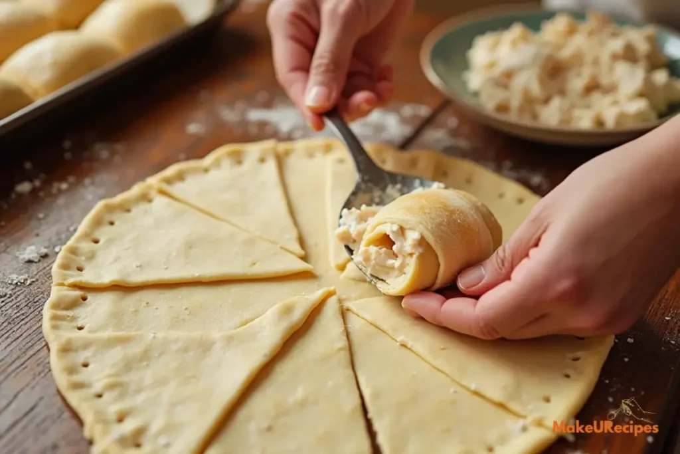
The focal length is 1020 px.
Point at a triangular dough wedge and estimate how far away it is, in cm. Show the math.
Location: (167, 306)
Opposite edges: (43, 318), (327, 285)
Span in the image = sqrt((327 - 43)^2 + (318 - 285)^2) = 286 px
Physical span: about 15.0 cm
Depth = focal length * physical span / span in the image = 1020 * 15.0 / 286 = 53.5 cm
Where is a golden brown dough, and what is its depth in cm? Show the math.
Location: (426, 240)
Opposite edges: (357, 263), (494, 217)
Span in the image = sqrt((494 - 357)^2 + (263 - 217)^2) = 145 px
Physical span: about 7.4 cm
Depth = focal length * physical span / span in the image = 1020 * 7.4 / 145 = 52.1 cm
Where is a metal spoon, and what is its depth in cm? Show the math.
Location: (370, 177)
Opposite edges: (335, 108), (378, 278)
Span in the image = sqrt((378 - 335)^2 + (278 - 108)^2) = 175 px
Physical span: about 10.4 cm
Depth = focal length * physical span / span in the image = 1020 * 10.4 / 175 = 60.6 cm
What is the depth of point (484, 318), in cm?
48.9
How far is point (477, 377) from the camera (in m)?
0.50
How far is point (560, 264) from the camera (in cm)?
47.1
